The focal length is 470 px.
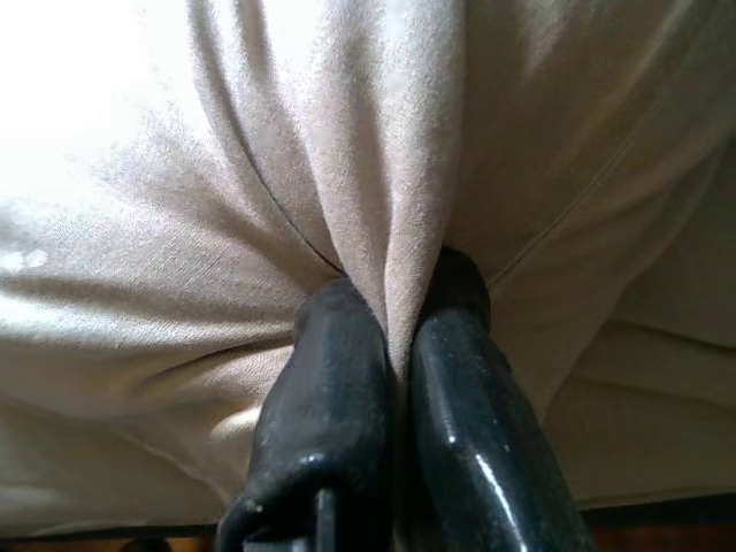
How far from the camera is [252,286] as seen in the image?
0.317 feet

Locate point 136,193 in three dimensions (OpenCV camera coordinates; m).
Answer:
(-0.049, -0.016, 0.095)

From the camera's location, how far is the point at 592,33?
0.07m

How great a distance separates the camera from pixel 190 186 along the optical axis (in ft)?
0.30

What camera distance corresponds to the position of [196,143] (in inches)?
3.43

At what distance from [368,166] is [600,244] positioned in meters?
0.06

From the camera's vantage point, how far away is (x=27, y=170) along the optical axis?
0.10 m

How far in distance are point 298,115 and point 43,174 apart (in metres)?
0.07

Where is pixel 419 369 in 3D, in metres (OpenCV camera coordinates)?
(0.007, 0.014, 0.062)

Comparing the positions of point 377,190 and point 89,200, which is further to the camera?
point 89,200

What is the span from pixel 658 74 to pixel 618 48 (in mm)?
10

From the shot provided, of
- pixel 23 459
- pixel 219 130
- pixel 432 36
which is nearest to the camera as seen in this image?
pixel 432 36

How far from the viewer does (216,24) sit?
8.1 cm

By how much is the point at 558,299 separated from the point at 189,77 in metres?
0.09

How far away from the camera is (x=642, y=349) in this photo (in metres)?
0.13

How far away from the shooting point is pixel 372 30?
64 millimetres

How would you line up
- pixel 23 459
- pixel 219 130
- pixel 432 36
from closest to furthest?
pixel 432 36
pixel 219 130
pixel 23 459

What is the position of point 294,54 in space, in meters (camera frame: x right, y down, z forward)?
(-0.012, -0.034, 0.072)

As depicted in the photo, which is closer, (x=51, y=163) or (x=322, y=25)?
(x=322, y=25)

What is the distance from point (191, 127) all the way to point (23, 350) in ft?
0.23

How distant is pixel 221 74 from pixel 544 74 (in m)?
0.06

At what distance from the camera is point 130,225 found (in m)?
0.10
